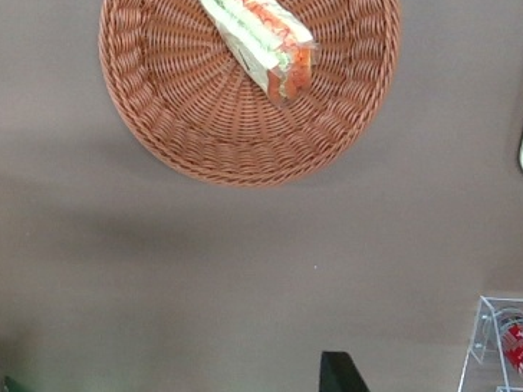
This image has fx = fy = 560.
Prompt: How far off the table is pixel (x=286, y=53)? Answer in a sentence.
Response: It's 126 mm up.

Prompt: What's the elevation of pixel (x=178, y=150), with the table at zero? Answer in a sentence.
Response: It's 46 mm up.

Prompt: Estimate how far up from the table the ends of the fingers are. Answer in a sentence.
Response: I'd estimate 480 mm.

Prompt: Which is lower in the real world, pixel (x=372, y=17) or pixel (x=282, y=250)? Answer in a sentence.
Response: It's pixel (x=282, y=250).

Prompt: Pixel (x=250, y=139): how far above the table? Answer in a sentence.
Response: It's 16 mm up.

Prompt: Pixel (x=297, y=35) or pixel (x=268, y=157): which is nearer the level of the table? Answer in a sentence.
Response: It's pixel (x=268, y=157).

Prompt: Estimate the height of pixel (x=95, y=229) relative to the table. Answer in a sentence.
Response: It's 0 mm up.

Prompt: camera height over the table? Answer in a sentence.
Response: The camera is at 620 mm.

